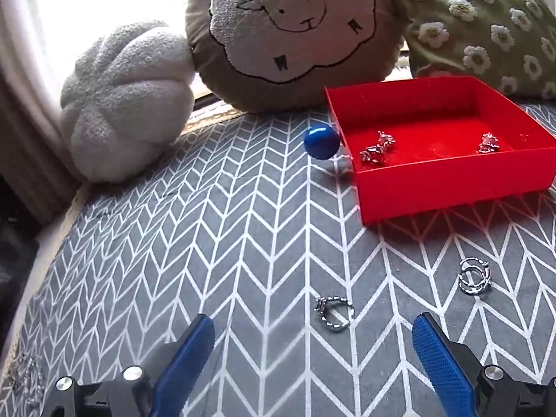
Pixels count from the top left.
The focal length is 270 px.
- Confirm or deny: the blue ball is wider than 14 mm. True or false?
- true
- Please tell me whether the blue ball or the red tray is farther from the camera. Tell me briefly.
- The red tray lies farther out.
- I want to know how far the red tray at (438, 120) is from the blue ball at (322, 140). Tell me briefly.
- It comes to 171 mm.
